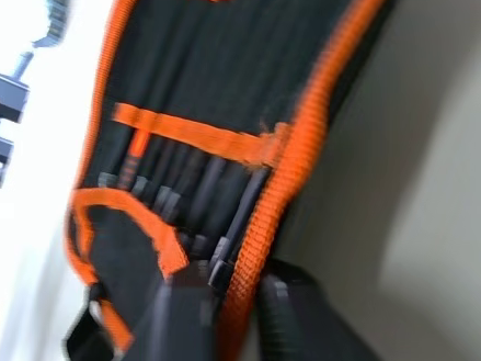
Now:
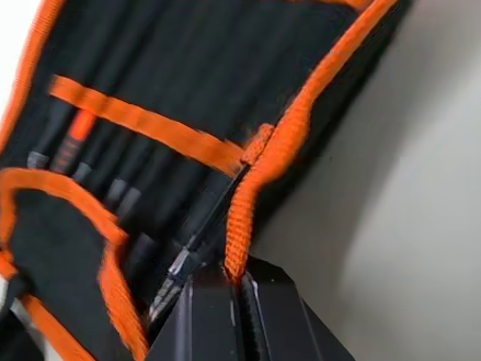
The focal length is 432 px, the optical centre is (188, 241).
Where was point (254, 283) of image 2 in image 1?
on the gripper
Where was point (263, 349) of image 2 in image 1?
on the gripper
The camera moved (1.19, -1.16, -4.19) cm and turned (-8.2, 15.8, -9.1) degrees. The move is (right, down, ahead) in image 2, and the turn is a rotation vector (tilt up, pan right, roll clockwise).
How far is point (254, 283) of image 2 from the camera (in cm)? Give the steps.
In image 1: it moves with the camera, so can't triangulate
Estimated depth: about 8.0 cm
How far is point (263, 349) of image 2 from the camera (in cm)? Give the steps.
In image 1: it moves with the camera, so can't triangulate
Estimated depth: about 6.5 cm
